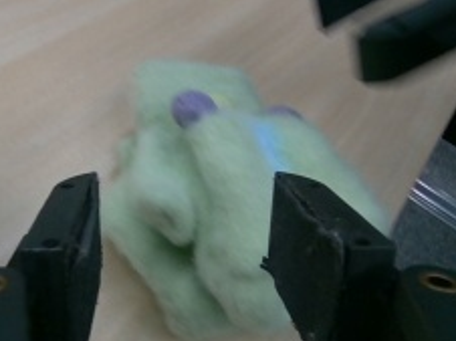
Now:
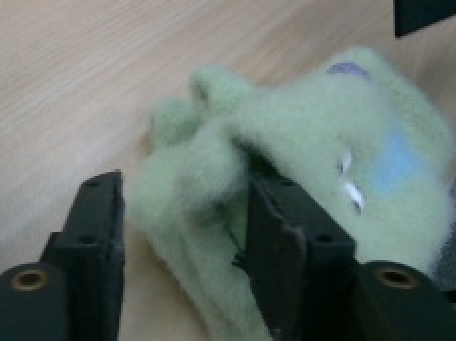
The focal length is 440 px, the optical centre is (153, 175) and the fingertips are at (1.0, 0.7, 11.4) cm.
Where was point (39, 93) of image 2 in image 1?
[30, 139]
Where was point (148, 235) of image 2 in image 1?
[117, 246]
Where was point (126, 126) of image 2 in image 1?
[102, 161]
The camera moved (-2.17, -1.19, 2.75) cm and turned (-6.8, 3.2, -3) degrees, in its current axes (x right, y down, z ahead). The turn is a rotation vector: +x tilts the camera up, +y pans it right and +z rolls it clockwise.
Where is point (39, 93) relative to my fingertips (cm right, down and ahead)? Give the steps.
Match in image 1: (30, 139)
Lens distortion: small
Corrected for the turn = (30, 139) rotated by (6.8, -3.2, 3) degrees = (4, 77)
Shift in x = 4 - 39 = -35 px
Pixels from centre = 4 - 153 = -149 px
Depth = (focal length * move right - pixels from centre * move ahead) / shift = (440 * (-2.17) - (-149) * 2.75) / (-35) = (-954.8 - (-409.75)) / (-35) = -545.05 / (-35) = 15.6 cm
Right of the camera = (x - centre x) * depth / focal length = (39 - 153) * 15.6 / 440 = -4.0 cm
Down from the camera = (y - centre y) * depth / focal length = (93 - 175) * 15.6 / 440 = -2.9 cm
Offset = (right, down, depth) - fingertips = (-4.0, -2.9, 15.6) - (1.0, 0.7, 11.4) = (-5.0, -3.6, 4.2) cm
If I closed now, would that point be between the fingertips? no
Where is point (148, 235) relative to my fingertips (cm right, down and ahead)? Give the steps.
Match in image 1: (117, 246)
Lens distortion: small
Corrected for the turn = (117, 246) rotated by (6.8, -3.2, 3) degrees = (90, 191)
Shift in x = 90 - 148 = -58 px
Pixels from centre = 90 - 153 = -63 px
Depth = (focal length * move right - pixels from centre * move ahead) / shift = (440 * (-2.17) - (-63) * 2.75) / (-58) = (-954.8 - (-173.25)) / (-58) = -781.55 / (-58) = 13.5 cm
Right of the camera = (x - centre x) * depth / focal length = (148 - 153) * 13.5 / 440 = -0.2 cm
Down from the camera = (y - centre y) * depth / focal length = (235 - 175) * 13.5 / 440 = 1.8 cm
Offset = (right, down, depth) - fingertips = (-0.2, 1.8, 13.5) - (1.0, 0.7, 11.4) = (-1.2, 1.1, 2.1) cm
If I closed now, would that point be between the fingertips? no
